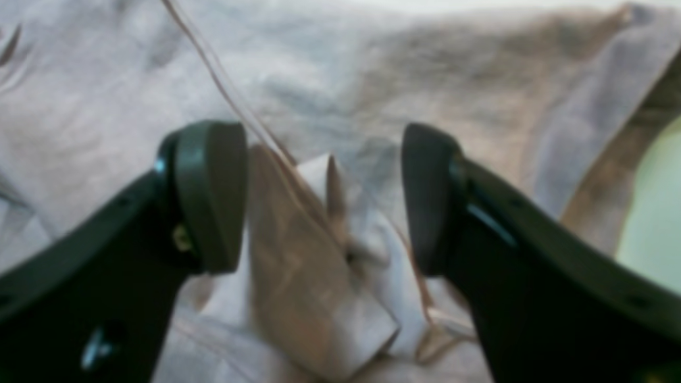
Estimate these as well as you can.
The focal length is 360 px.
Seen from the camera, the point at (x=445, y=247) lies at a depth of 8.5 cm.
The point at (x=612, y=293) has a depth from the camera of 5.4 cm.
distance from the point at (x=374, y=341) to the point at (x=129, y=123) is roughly 10.4 cm
